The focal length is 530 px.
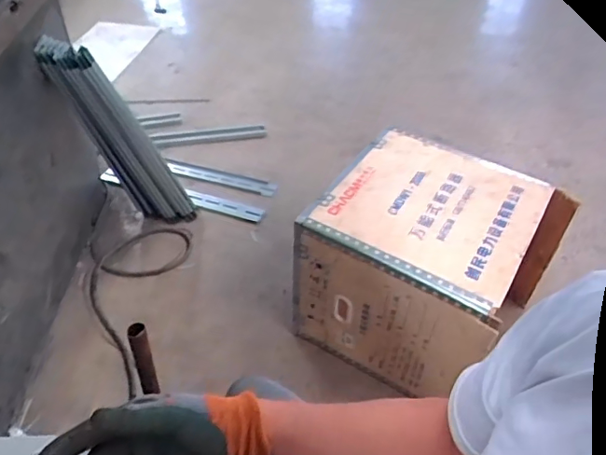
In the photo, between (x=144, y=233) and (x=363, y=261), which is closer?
(x=363, y=261)

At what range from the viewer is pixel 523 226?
1.317 m

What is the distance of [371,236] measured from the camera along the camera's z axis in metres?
1.237

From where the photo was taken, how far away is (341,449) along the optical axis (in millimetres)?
514

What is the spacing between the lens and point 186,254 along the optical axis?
193.0cm

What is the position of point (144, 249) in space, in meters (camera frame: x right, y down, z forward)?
(-0.558, 0.077, 1.868)

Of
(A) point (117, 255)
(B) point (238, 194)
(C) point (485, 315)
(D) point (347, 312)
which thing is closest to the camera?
(C) point (485, 315)

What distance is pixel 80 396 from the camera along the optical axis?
1445 mm

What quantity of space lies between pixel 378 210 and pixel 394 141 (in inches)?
13.74

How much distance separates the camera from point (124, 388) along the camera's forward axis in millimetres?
1504

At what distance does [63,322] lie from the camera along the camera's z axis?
151.8 cm

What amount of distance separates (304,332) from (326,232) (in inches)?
16.93

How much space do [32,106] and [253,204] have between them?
0.896 meters

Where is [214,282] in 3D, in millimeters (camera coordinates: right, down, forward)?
(-299, 185, 1792)

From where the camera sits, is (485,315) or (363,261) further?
(363,261)

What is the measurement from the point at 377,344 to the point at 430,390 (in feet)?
0.568

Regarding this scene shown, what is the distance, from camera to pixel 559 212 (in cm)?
143.8

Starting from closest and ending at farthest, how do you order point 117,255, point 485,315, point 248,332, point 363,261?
point 485,315 → point 363,261 → point 248,332 → point 117,255

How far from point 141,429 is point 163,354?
44.83 inches

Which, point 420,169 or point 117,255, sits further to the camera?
point 117,255

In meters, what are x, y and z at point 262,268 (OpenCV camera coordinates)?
(-0.140, 0.143, 1.824)

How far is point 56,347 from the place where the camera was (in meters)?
1.440

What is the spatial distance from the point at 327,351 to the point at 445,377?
0.412 meters
